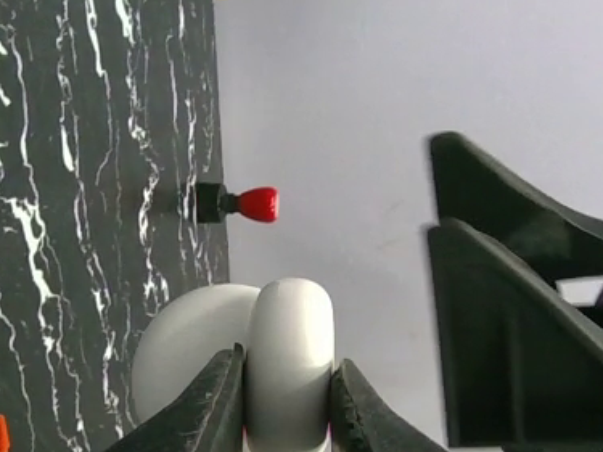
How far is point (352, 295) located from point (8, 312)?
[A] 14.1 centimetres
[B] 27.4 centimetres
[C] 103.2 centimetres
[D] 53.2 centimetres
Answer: D
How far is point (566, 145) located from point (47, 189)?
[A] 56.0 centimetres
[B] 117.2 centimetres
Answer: A
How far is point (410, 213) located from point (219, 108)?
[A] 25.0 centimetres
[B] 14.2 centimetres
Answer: A
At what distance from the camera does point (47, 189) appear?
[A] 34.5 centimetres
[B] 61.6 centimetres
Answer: A
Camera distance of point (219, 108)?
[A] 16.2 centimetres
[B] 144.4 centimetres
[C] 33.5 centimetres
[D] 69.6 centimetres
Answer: D
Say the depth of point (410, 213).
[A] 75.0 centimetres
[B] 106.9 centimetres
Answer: A
